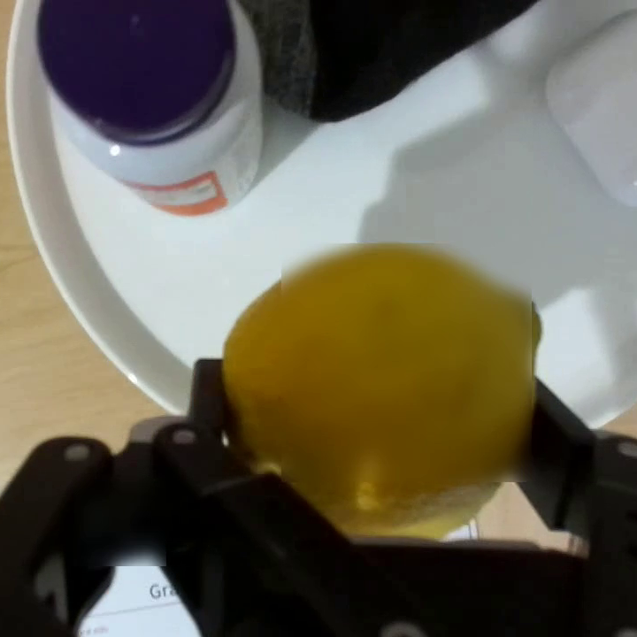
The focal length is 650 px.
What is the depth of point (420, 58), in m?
0.220
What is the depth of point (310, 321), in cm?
13.9
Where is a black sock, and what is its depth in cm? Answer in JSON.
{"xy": [382, 53], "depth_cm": 21.5}
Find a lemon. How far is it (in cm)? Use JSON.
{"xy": [382, 344], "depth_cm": 13.4}
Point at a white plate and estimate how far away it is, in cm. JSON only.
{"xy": [335, 200], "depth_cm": 23.8}
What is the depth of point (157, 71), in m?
0.130
